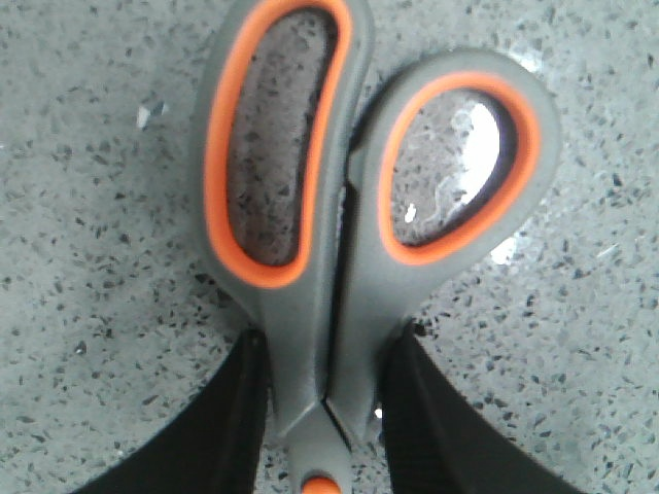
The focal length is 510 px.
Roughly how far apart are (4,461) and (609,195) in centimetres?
17.2

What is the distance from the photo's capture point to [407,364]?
98 mm

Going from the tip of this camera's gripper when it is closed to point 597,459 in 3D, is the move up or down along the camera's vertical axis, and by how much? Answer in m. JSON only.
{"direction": "down", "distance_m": 0.027}

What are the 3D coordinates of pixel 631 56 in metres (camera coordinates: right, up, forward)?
(0.068, 0.038, 0.115)

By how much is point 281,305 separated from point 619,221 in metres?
0.082

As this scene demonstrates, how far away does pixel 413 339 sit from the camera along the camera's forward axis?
109 mm

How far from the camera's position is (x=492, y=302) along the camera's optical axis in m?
0.126

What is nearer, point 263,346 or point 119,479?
point 119,479

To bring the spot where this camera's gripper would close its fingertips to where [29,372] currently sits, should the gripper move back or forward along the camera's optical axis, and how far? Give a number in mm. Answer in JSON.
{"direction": "forward", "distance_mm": 20}

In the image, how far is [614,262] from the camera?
0.403ft

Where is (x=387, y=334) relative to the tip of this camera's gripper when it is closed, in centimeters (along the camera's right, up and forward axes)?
(1.3, 0.9, -0.4)

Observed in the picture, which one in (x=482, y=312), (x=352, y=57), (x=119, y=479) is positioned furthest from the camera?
(x=482, y=312)

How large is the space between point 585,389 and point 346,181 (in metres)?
0.081

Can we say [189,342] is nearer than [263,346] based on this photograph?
No

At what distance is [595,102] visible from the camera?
0.384ft

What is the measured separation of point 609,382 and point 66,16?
15.8cm

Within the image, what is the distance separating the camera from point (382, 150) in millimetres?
107

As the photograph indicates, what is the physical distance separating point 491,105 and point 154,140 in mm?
81

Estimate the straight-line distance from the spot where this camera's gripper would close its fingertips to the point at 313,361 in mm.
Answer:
7

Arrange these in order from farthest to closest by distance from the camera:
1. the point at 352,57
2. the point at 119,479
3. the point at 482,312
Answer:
the point at 482,312
the point at 352,57
the point at 119,479

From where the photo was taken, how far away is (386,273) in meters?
0.110

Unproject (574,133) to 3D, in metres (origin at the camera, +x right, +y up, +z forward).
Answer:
(0.056, 0.022, 0.119)

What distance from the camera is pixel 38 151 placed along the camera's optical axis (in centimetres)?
12.6

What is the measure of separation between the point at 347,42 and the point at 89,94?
64 millimetres

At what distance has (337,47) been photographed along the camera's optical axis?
107 millimetres

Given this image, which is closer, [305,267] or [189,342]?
[305,267]

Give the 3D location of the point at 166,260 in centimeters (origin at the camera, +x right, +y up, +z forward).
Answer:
(-4.1, -0.9, 12.9)
